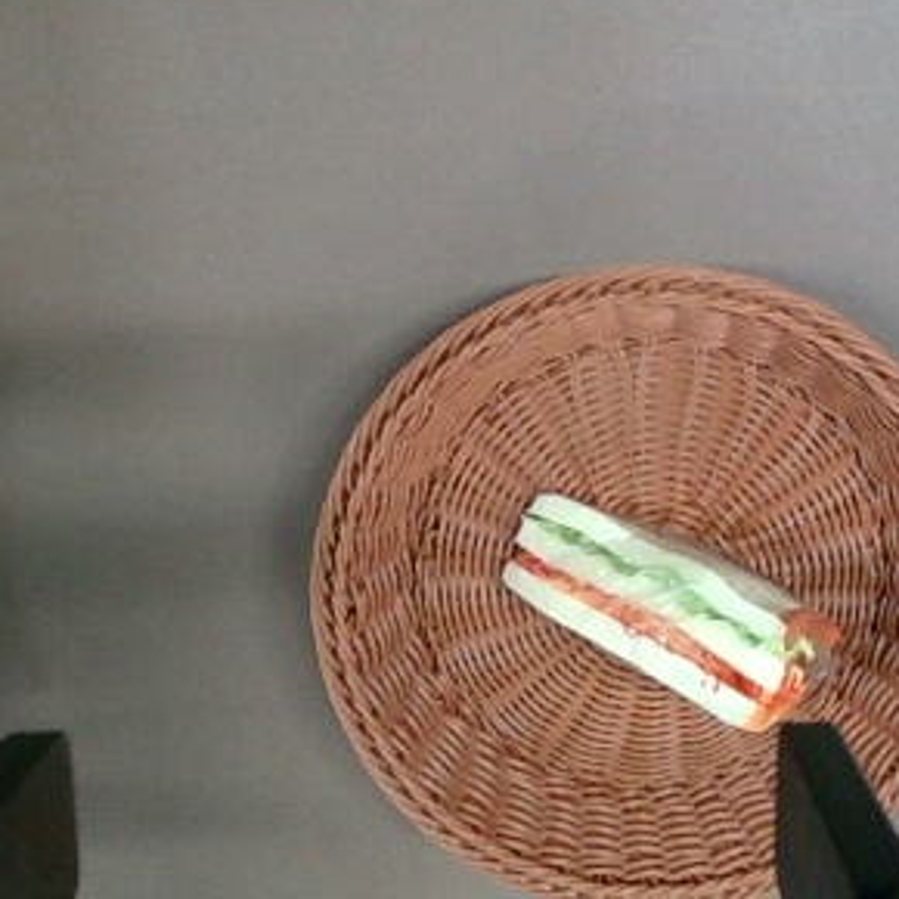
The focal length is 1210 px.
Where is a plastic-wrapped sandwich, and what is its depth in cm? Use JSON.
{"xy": [664, 606], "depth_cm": 47.6}
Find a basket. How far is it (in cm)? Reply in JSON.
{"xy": [699, 404], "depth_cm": 54.7}
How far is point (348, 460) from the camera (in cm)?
50.9
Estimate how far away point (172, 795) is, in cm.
59.7
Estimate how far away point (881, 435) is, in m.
0.528
